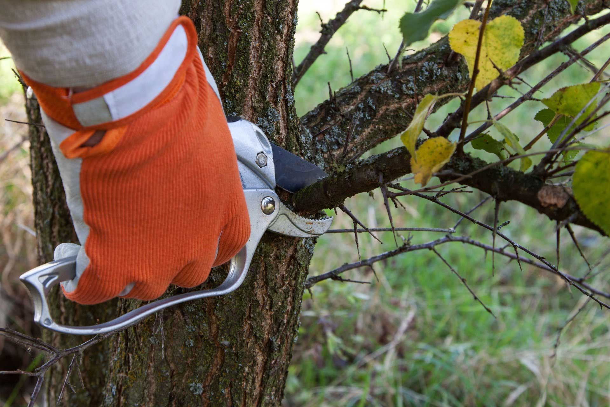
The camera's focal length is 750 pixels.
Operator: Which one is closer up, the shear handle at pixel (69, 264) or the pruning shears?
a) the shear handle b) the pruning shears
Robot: a
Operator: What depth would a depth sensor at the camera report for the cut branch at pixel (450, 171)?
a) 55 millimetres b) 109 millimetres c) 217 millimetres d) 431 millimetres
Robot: d
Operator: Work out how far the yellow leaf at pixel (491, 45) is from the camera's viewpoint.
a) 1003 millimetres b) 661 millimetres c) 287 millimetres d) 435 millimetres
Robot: d
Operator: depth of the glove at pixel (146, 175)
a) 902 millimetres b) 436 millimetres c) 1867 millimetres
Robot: b
